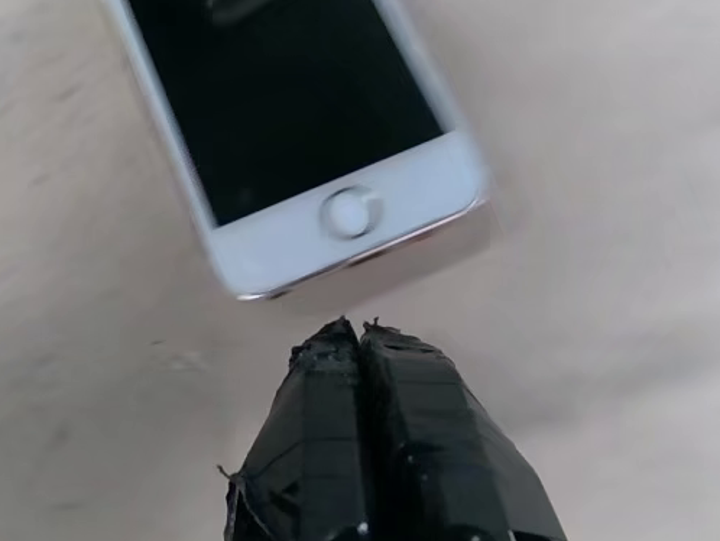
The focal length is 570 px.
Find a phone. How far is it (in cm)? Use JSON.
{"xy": [323, 148], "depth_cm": 11.4}
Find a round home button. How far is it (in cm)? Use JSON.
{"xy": [352, 210], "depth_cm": 11.3}
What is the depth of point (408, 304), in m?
0.120
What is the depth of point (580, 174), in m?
0.124
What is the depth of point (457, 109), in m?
0.126
